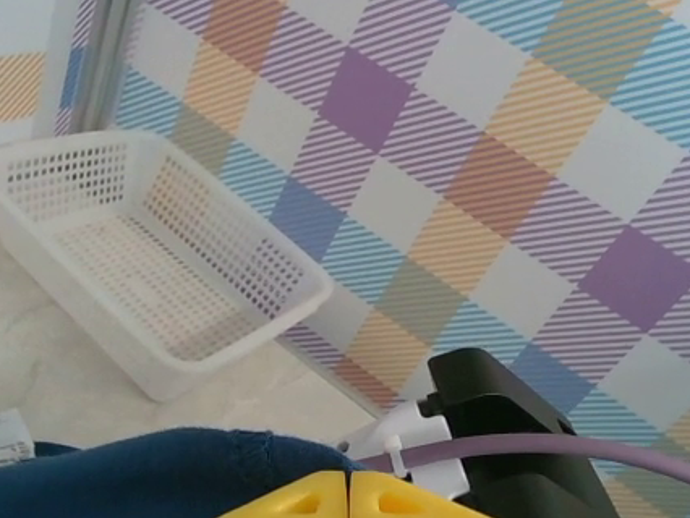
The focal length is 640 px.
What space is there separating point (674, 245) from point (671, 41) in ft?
0.64

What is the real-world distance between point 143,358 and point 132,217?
30.7 centimetres

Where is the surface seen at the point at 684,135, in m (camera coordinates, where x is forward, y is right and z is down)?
(0.593, 0.317, -0.116)

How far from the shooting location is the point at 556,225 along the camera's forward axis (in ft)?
2.21

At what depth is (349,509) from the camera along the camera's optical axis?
77mm

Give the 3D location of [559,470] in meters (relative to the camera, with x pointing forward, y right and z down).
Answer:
(0.266, 0.090, 0.089)

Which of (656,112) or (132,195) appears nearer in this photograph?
(656,112)

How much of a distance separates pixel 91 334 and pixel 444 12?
49.1cm

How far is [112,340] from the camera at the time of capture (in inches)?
24.59

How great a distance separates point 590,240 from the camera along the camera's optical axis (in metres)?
0.66

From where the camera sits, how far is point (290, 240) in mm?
824

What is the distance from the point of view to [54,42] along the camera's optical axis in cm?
76.0

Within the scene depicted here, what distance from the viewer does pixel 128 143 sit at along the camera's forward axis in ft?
2.69

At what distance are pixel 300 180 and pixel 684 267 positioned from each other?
43.7 cm

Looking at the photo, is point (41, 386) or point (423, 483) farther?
point (41, 386)

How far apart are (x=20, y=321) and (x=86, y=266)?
11.4 cm

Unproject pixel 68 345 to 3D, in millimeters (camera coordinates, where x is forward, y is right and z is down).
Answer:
(650, -284, 89)

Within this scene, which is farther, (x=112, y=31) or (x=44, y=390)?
(x=112, y=31)

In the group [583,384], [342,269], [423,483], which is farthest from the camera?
[342,269]

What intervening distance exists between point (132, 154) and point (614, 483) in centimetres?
72.4

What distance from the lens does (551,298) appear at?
2.304ft

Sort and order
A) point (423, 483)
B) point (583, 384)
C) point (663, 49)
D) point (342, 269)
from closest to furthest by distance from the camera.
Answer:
point (423, 483) < point (663, 49) < point (583, 384) < point (342, 269)

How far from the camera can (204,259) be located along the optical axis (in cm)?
82.9
